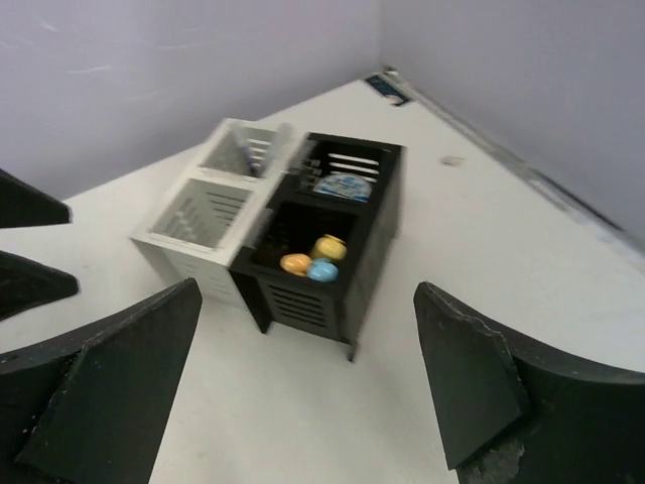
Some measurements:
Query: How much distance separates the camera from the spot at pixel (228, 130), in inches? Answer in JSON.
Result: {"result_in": 17.6}
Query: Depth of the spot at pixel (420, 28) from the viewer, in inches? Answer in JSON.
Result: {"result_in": 24.9}
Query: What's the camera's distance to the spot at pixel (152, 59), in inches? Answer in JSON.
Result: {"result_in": 22.7}
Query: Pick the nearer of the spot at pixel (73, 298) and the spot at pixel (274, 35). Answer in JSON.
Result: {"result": "spot at pixel (73, 298)"}
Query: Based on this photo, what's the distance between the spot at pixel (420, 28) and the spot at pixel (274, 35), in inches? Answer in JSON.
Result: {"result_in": 9.3}
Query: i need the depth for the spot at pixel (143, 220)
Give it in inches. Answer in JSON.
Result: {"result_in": 14.8}
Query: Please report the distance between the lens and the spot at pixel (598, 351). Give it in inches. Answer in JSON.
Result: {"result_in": 15.2}
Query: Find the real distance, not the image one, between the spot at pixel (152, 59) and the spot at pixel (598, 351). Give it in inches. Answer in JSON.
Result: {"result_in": 26.5}
